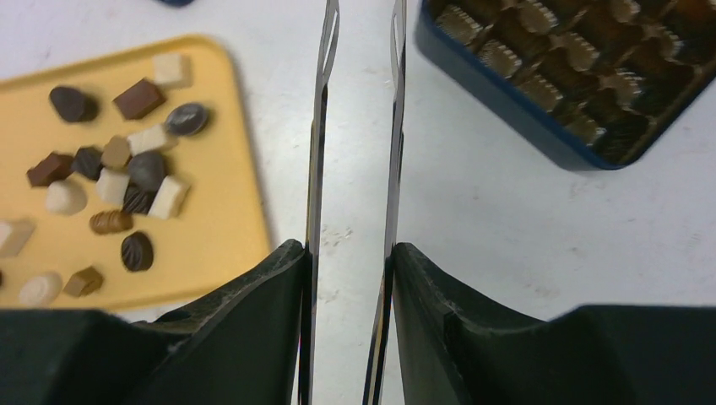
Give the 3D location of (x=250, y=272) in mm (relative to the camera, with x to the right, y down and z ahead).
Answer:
(-31, 21, 108)

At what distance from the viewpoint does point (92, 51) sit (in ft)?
1.054

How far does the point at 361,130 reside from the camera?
310 millimetres

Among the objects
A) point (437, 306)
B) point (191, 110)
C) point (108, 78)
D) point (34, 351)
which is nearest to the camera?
point (34, 351)

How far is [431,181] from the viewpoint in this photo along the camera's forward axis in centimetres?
30.8

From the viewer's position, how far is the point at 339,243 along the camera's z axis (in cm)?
31.8

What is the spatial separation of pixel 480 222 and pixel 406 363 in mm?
222

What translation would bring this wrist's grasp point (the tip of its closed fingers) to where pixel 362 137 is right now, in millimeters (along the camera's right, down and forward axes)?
(9, -72, 161)

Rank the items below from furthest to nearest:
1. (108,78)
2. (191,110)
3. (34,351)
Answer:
(108,78), (191,110), (34,351)

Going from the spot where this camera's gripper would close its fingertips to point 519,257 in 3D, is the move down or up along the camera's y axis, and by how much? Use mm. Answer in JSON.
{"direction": "down", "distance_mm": 29}

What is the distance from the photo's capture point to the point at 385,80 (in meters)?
0.305

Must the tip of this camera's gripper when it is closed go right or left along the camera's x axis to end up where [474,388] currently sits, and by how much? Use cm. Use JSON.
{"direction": "right", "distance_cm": 2.2}

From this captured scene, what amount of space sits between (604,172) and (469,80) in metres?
0.136

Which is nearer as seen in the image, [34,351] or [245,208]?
[34,351]

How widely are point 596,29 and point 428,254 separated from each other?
0.698ft

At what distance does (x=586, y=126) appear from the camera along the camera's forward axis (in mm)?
290

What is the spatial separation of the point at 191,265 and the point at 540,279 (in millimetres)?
304

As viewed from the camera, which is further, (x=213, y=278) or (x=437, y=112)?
(x=213, y=278)

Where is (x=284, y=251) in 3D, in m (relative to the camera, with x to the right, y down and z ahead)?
(-0.024, 0.017, 0.125)

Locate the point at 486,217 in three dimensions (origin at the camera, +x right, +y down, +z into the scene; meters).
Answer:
(0.110, 0.013, 0.307)

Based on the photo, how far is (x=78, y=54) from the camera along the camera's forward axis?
12.70 inches

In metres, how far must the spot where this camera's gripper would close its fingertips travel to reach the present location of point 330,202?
0.169

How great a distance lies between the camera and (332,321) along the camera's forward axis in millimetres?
324

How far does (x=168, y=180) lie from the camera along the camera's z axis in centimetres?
30.3

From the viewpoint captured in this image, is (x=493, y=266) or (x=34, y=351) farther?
(x=493, y=266)

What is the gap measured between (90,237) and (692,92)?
48.5 cm

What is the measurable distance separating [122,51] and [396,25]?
0.233 m
